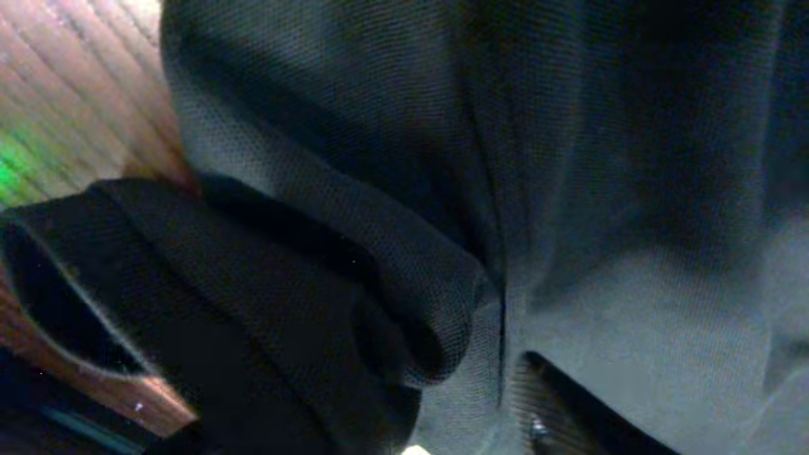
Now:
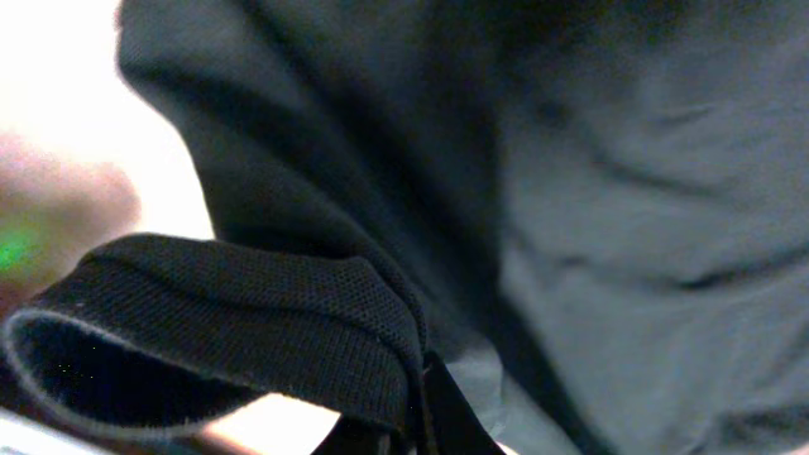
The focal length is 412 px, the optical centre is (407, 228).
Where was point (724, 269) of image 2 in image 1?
out of view
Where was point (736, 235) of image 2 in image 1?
out of view
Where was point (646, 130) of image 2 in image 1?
out of view
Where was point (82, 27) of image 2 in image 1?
out of view
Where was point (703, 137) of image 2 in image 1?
out of view
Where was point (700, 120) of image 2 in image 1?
out of view
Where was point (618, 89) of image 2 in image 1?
out of view
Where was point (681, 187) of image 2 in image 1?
out of view
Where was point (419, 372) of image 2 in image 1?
on the gripper
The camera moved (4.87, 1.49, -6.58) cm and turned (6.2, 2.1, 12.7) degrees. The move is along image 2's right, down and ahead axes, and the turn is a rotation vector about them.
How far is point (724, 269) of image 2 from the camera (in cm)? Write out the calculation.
Match in image 1: out of view, so can't triangulate
Depth ≈ 23.7 cm
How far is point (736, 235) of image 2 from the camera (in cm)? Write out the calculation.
Match in image 1: out of view, so can't triangulate
Depth ≈ 23.1 cm
